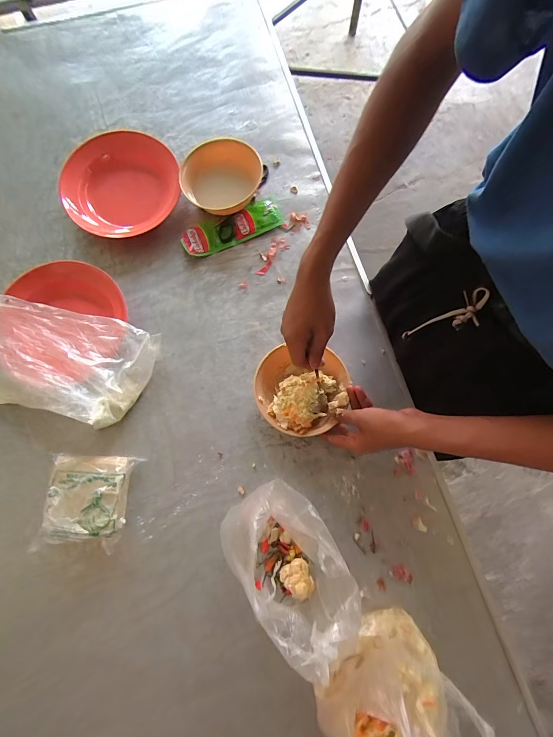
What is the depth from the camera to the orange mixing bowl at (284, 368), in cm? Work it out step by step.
Opposite edges: (253, 384), (350, 384)
True size across the view ≈ 15.3 cm
Apparent size = 350 - 253 = 97 px
Focal length ≈ 320 px
Distance from the camera = focal length * true size / apparent size = 320 * 15.3 / 97 = 50.5 cm
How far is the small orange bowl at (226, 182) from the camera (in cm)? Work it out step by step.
Opposite edges: (179, 177), (263, 177)
True size across the view ≈ 15.1 cm
Apparent size = 263 - 179 = 84 px
Distance from the camera = focal length * true size / apparent size = 320 * 15.1 / 84 = 57.5 cm
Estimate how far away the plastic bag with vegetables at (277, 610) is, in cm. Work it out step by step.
Opposite edges: (232, 507), (326, 683)
True size across the view ≈ 23.8 cm
Apparent size = sqrt((326 - 232)^2 + (683 - 507)^2) = 200 px
Distance from the camera = focal length * true size / apparent size = 320 * 23.8 / 200 = 38.1 cm
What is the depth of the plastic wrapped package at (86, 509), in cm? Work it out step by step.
Opposite edges: (30, 551), (144, 459)
True size across the view ≈ 21.2 cm
Apparent size = sqrt((144 - 30)^2 + (551 - 459)^2) = 146 px
Distance from the camera = focal length * true size / apparent size = 320 * 21.2 / 146 = 46.5 cm
